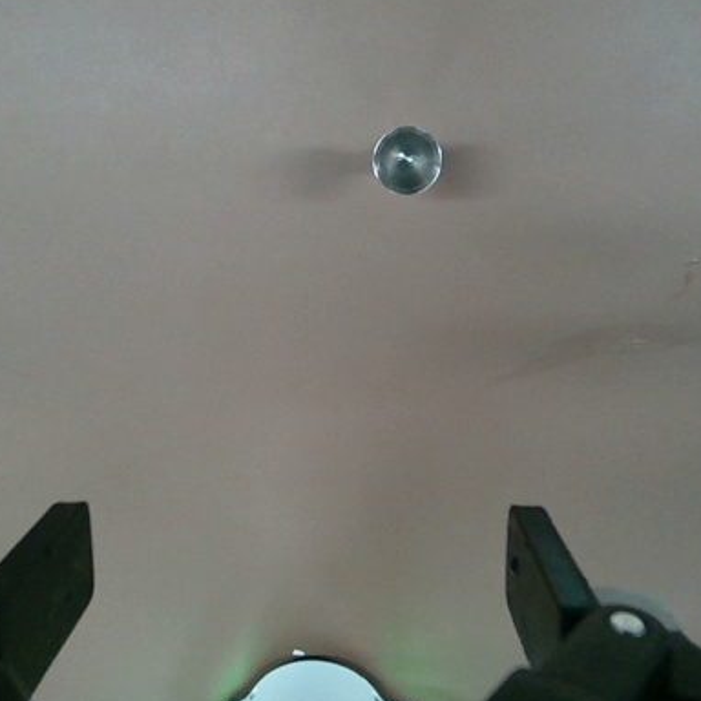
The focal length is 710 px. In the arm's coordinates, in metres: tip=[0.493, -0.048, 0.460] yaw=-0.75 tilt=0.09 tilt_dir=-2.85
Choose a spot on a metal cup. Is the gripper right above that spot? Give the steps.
Metal cup: at (408, 157)
Going straight down, the gripper lands at: (355, 262)
Error right in the image ≈ 0.043 m
Error up in the image ≈ 0.089 m
Image right, in the arm's axes = (cos(yaw), sin(yaw)) = (cos(-0.75), sin(-0.75)) = (0.732, -0.682)
Image up, in the arm's axes = (-sin(yaw), cos(yaw)) = (0.682, 0.732)
Move = error right × image right + error up × image up = 0.043 × (0.732, -0.682) + 0.089 × (0.682, 0.732) = (0.092, 0.036) m
New position = tip + move = (0.493, -0.048) + (0.092, 0.036) = (0.585, -0.012) m
Length of the move = √(0.092² + 0.036²) = 0.099 m
Lined up (within 0.02 m)? 0.099 ≥ 0.02, so no
